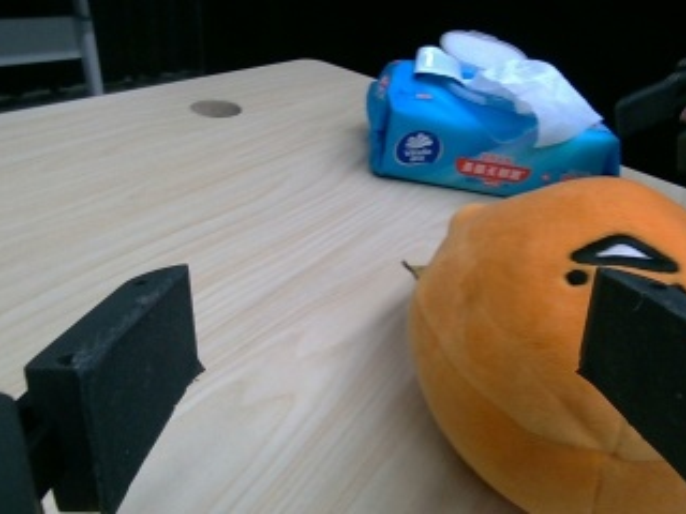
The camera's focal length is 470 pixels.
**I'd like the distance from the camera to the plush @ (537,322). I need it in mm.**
Approximately 124 mm.

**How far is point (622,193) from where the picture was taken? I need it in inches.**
6.4 in from the camera.

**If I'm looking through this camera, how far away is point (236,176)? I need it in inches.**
Roughly 13.9 in from the viewpoint.

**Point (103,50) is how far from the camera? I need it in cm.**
Roughly 193.9 cm from the viewpoint.

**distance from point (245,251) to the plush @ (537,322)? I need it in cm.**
Around 19.4 cm.

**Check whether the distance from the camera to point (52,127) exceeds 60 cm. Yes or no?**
no

